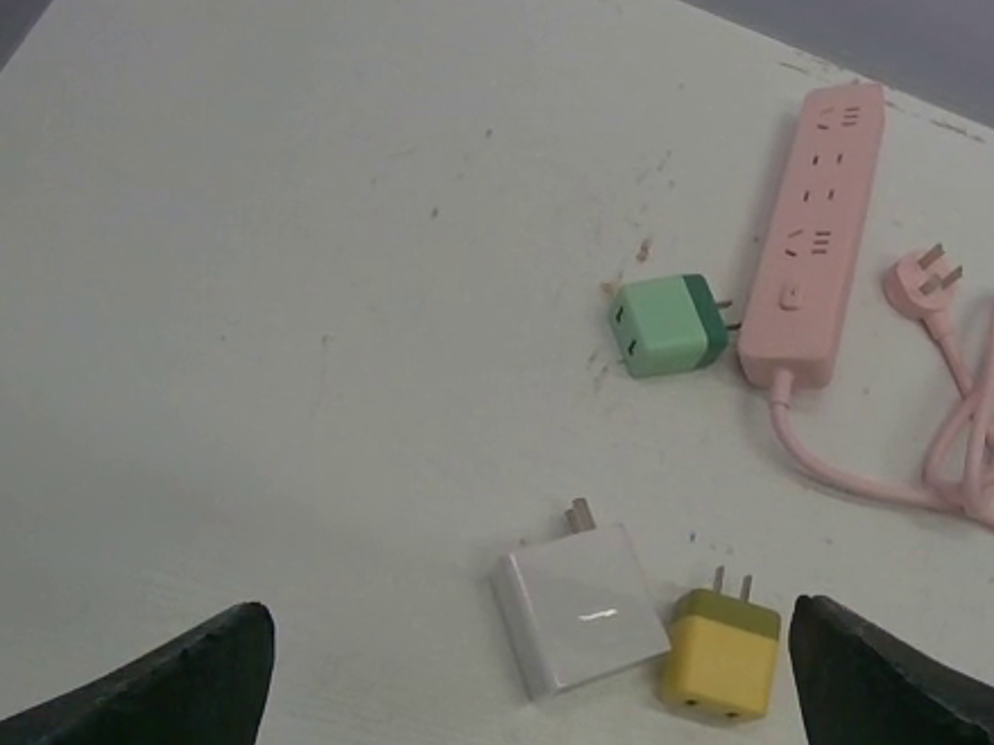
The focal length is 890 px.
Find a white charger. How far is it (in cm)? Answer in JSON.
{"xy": [580, 617], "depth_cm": 33.8}
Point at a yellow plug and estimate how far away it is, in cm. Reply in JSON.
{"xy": [721, 635], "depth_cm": 35.1}
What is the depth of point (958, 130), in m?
0.565
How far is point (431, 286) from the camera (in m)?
0.410
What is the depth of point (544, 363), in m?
0.410
